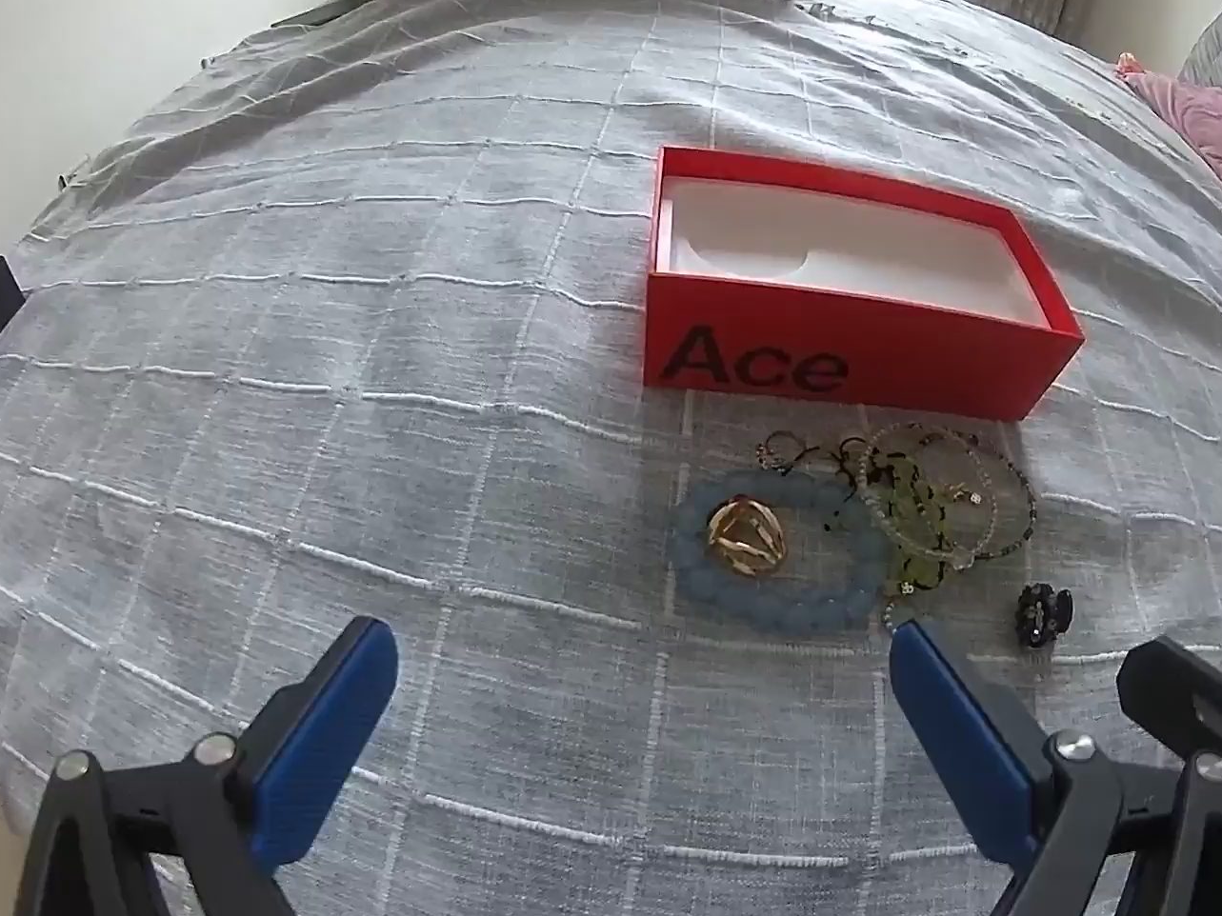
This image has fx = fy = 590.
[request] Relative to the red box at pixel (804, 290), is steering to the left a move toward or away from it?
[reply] Away from
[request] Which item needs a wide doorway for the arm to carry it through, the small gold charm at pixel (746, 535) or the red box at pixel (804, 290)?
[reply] The red box
